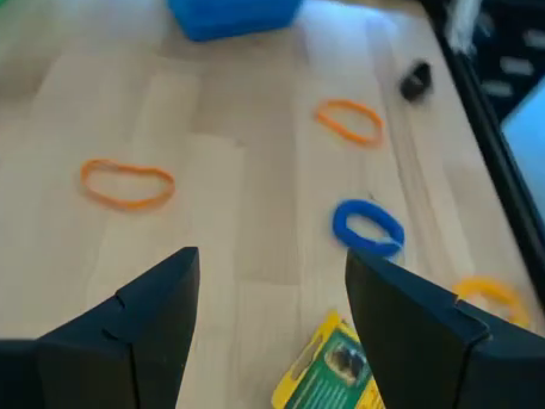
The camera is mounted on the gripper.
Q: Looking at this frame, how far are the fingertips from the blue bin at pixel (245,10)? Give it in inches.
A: about 14 in
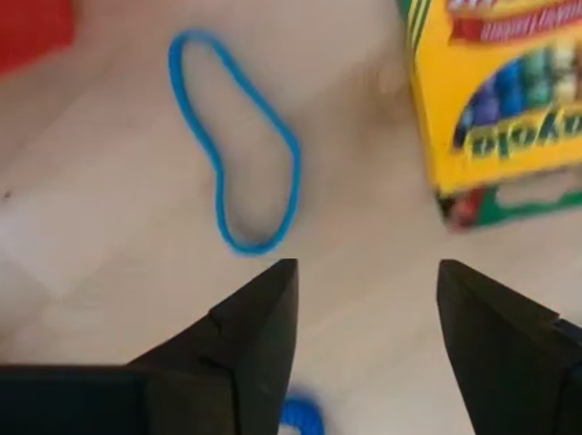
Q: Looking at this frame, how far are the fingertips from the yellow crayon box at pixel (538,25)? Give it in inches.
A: about 3 in
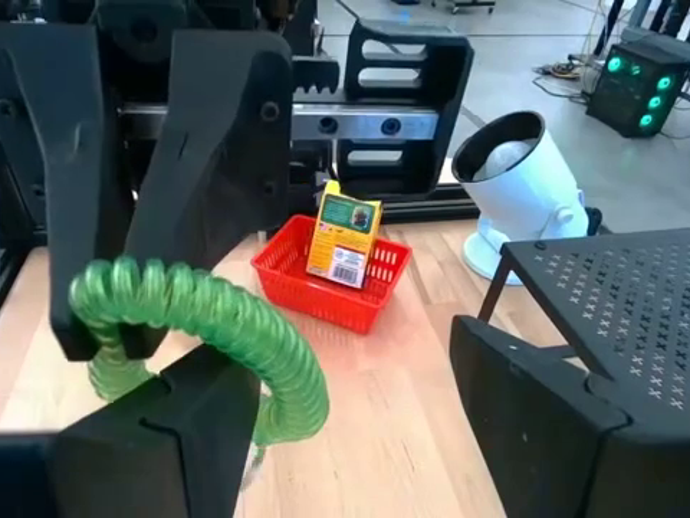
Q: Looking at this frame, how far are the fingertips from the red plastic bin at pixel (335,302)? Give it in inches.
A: about 15 in
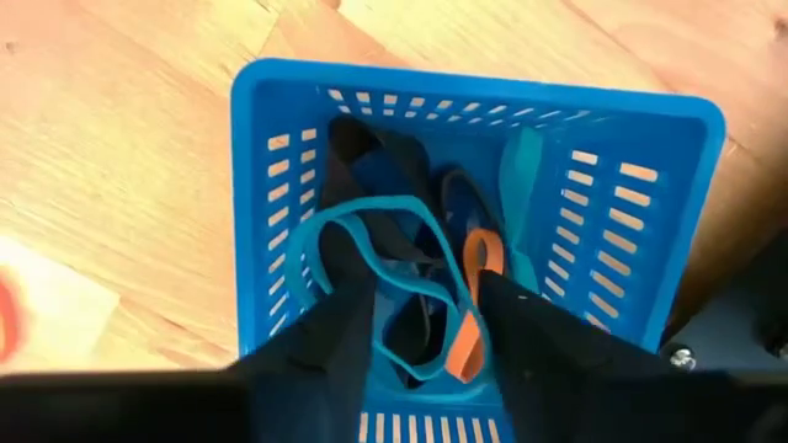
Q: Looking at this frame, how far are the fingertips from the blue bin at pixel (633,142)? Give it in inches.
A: about 3 in
